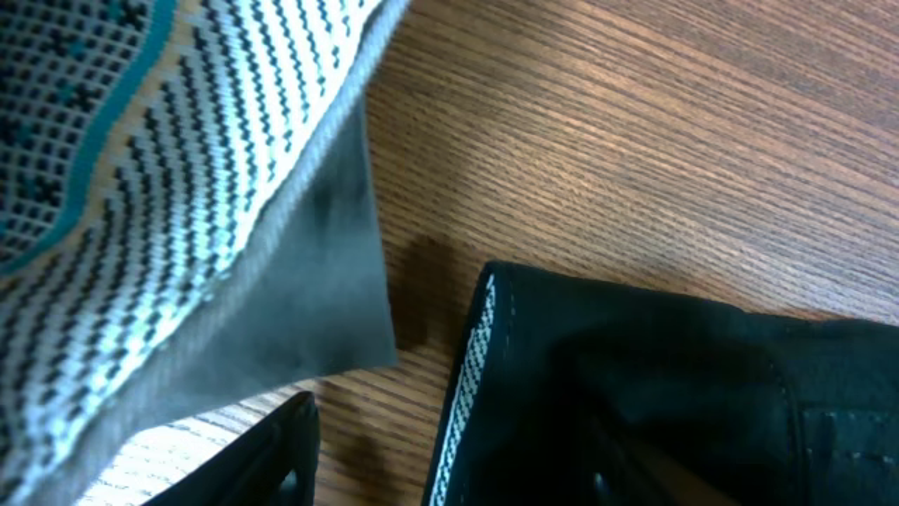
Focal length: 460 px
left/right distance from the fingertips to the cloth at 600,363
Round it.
3cm right.
